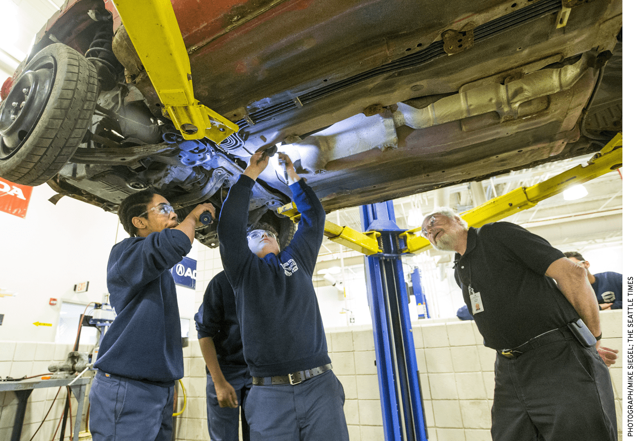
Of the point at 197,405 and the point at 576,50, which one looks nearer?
the point at 576,50

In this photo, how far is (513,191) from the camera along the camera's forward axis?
2.56 meters

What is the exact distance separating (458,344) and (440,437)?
864 millimetres

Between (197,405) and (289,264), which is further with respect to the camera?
(197,405)

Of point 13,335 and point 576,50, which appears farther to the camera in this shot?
point 13,335

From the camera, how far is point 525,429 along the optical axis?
1670mm

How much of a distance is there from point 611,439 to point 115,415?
2068mm

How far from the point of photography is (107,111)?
157 cm

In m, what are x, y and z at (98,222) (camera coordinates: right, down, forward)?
(-4.17, 0.03, 6.45)

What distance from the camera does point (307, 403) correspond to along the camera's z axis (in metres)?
1.43

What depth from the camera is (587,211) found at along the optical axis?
10.1 meters

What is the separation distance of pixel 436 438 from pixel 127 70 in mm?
3751

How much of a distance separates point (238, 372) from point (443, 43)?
219 cm

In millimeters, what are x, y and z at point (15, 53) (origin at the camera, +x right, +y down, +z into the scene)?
(-4515, -2483, 5074)

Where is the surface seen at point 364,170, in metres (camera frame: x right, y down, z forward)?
(0.30, -0.33, 2.24)

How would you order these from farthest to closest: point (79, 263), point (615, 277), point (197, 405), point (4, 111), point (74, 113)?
point (79, 263) > point (197, 405) > point (615, 277) > point (4, 111) > point (74, 113)

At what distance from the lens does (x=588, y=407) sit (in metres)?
1.50

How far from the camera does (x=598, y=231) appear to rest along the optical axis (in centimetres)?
845

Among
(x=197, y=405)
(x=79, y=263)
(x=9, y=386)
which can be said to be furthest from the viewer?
(x=79, y=263)

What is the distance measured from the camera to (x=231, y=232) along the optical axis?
1.58m

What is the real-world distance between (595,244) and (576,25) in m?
13.1

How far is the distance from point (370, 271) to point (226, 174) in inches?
69.7

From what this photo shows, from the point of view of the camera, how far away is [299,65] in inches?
53.1
